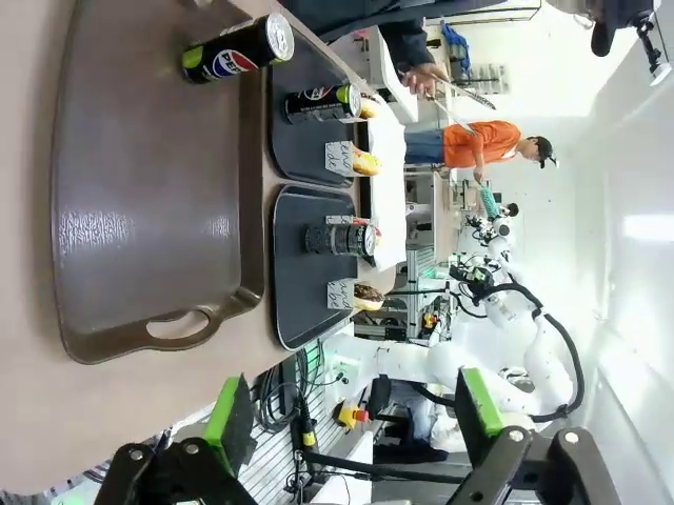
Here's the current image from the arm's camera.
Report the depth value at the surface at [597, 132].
337 cm
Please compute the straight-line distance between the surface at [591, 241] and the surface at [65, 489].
451 cm
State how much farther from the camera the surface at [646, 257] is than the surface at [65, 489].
220 cm
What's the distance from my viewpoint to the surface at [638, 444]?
206 cm
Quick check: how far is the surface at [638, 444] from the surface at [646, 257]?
157 cm
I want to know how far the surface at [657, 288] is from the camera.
229 cm
